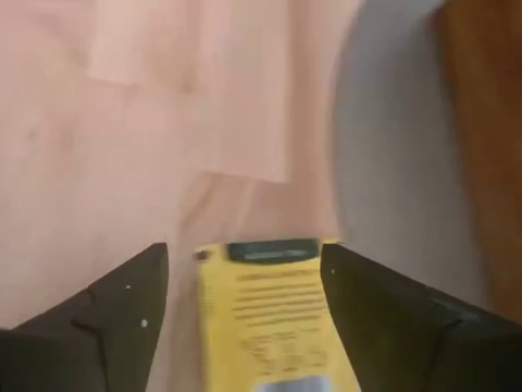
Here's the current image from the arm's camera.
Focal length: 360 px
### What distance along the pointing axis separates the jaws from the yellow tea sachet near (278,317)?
In the gripper's forward direction, the gap from the tips to the yellow tea sachet near (278,317) measures 2.1 cm.

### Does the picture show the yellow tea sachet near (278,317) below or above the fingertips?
The yellow tea sachet near (278,317) appears below the fingertips in the picture.

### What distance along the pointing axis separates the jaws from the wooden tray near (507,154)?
In the gripper's forward direction, the gap from the tips to the wooden tray near (507,154) measures 6.4 cm.

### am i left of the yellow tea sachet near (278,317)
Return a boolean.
true

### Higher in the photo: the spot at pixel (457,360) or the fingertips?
In the photo, the fingertips appear higher than the spot at pixel (457,360).

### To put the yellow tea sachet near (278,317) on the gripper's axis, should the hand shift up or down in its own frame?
For pointing at the yellow tea sachet near (278,317), the required vertical shift in the tool frame is down.

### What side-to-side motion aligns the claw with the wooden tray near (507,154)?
The off-center distance of the wooden tray near (507,154) from the gripper centerline is 12.4 cm right.

